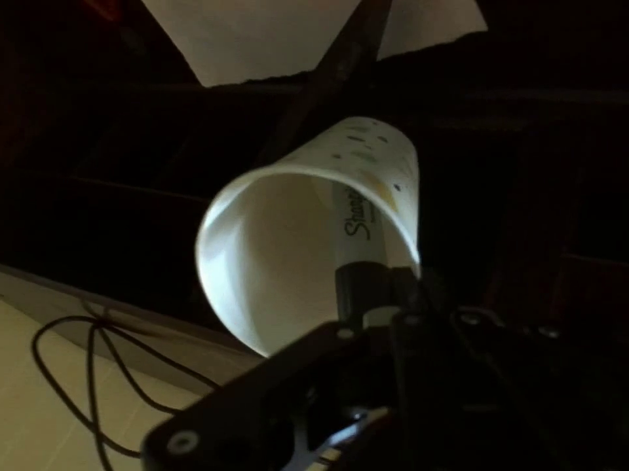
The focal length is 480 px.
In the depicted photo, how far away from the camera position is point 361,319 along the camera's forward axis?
0.486 feet

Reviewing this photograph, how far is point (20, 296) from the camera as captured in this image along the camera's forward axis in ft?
1.72

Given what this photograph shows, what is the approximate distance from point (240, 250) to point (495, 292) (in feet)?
0.55

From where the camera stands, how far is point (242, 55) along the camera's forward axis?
0.46 meters

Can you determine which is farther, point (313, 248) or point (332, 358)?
point (313, 248)

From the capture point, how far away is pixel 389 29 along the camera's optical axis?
1.220ft

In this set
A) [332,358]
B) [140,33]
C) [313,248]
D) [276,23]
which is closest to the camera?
[332,358]

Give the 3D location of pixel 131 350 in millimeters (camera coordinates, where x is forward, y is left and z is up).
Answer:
(468, 175, -111)

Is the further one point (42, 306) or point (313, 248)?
point (42, 306)

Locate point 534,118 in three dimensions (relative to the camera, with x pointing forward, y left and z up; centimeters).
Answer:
(36.9, -17.1, 9.2)

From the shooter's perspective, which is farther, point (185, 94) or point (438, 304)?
point (185, 94)

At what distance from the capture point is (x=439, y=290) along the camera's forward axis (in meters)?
0.15

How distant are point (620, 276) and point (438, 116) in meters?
0.19

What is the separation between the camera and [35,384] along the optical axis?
733mm

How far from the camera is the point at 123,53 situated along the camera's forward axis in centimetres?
53.7

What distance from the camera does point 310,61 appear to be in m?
0.43

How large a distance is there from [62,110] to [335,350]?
0.64 meters

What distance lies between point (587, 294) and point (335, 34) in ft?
0.90

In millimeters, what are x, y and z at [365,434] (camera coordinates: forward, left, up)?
(90, -10, -38)

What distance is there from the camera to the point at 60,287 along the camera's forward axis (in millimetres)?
410

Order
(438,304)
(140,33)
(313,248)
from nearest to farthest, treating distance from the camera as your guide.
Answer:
(438,304) → (313,248) → (140,33)

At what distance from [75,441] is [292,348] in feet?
2.25

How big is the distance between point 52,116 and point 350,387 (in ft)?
2.09
